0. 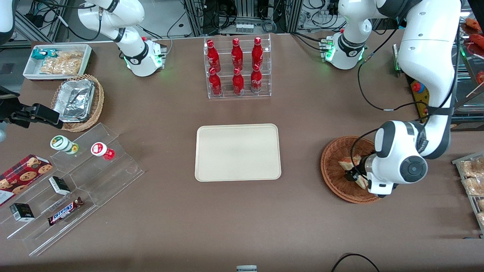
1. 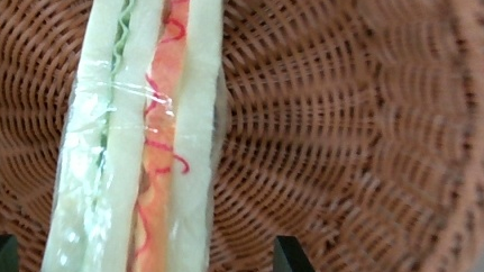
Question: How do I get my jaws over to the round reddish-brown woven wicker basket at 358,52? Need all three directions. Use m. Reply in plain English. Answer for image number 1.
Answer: The fingertips need to go 0.092m right, 0.069m up and 0.043m forward.

